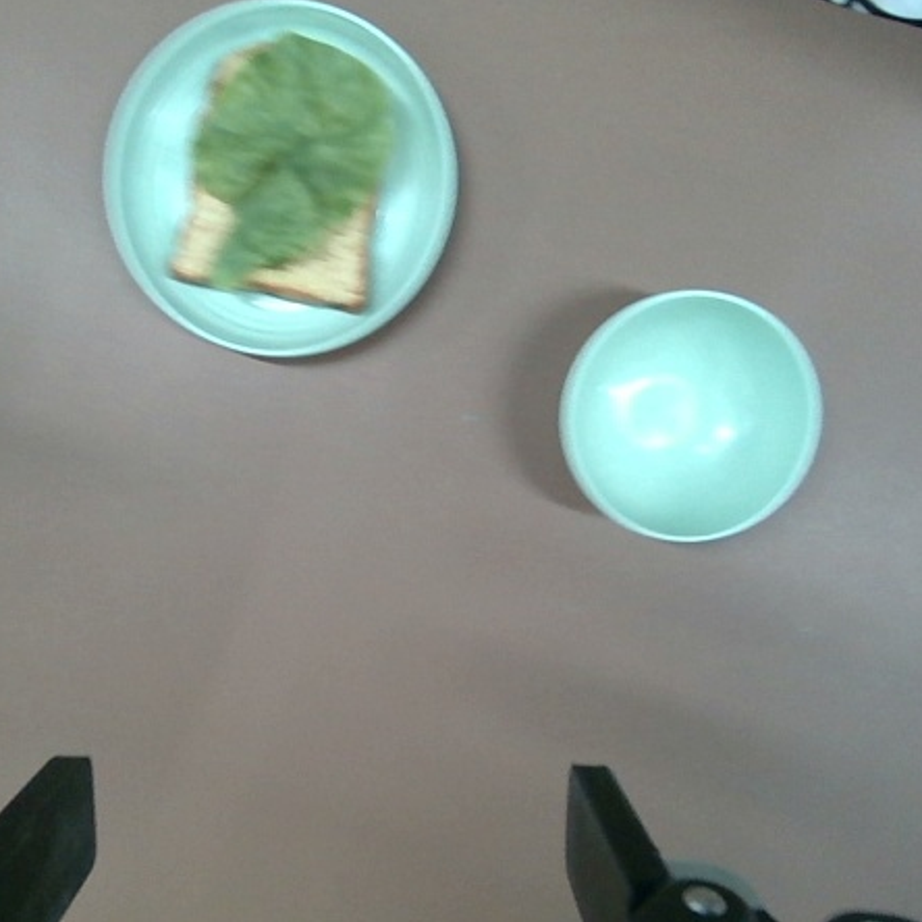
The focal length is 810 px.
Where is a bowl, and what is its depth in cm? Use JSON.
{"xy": [692, 401], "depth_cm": 46.7}
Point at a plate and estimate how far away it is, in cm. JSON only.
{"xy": [148, 152], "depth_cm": 46.8}
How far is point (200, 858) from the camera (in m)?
0.53
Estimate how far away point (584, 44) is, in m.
0.46
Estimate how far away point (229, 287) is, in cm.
45.5
